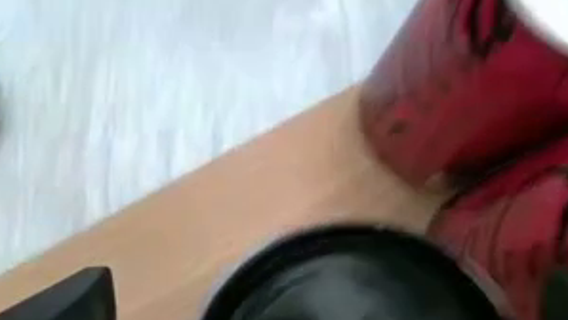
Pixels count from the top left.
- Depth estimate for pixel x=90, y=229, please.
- 24.5 cm
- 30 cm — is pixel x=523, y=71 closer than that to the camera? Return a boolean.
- true
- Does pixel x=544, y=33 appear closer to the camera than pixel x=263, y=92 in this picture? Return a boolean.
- true
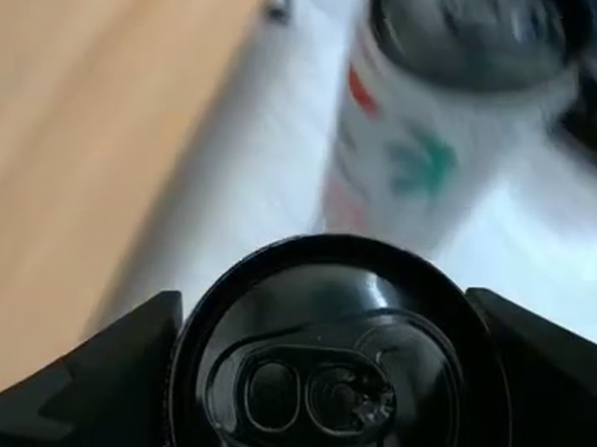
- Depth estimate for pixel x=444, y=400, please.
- 8.7 cm
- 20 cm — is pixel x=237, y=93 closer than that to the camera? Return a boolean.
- false
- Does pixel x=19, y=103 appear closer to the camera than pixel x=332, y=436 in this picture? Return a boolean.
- false
